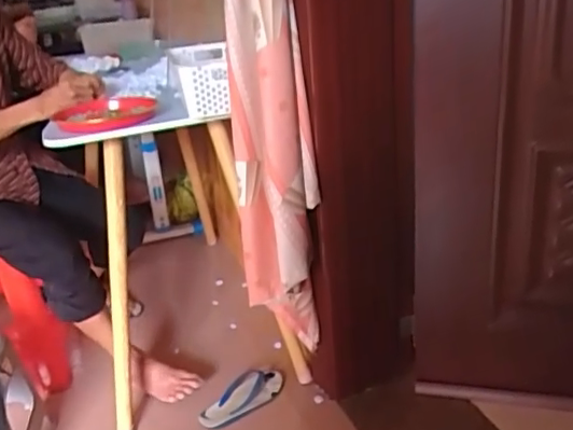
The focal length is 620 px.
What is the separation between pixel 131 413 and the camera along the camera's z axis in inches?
58.56

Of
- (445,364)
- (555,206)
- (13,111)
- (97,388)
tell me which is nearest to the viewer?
(555,206)

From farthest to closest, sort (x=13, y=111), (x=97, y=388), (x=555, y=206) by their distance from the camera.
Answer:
(x=97, y=388) → (x=13, y=111) → (x=555, y=206)

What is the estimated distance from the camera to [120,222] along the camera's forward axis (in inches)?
56.49

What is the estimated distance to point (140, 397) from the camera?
5.258 ft

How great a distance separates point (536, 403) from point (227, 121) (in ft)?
3.121

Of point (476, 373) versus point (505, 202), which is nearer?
point (505, 202)

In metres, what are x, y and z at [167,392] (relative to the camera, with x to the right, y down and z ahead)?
(-0.297, 0.443, 1.545)

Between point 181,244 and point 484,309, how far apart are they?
1.339 metres

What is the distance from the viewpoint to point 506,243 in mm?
1340

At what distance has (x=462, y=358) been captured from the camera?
1.503m

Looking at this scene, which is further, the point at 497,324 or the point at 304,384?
the point at 304,384

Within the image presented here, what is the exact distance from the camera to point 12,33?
150.4cm

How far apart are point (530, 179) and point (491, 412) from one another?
584 millimetres

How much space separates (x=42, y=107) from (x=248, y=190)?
0.525m

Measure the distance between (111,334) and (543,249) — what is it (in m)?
1.003

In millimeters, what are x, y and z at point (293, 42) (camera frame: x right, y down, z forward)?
(13, -317, 1141)

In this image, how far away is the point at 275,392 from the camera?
1583 mm

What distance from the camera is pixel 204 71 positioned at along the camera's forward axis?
122.8 cm

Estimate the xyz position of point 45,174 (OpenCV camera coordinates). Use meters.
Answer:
(-0.617, -0.105, 1.589)

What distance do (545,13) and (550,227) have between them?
445mm

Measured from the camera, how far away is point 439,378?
1539 millimetres
